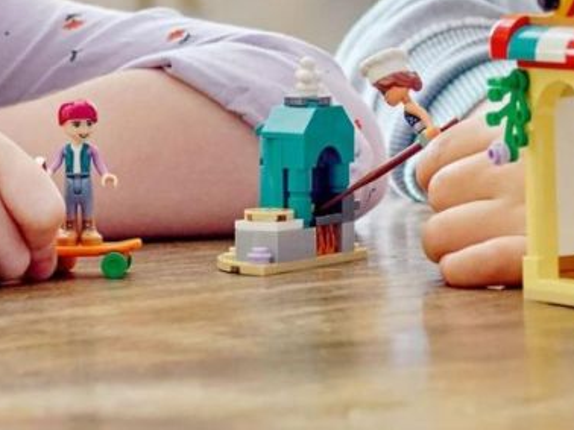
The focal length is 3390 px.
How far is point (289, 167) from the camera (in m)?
1.075
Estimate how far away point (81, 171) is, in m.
1.087
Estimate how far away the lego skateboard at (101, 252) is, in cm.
107.2
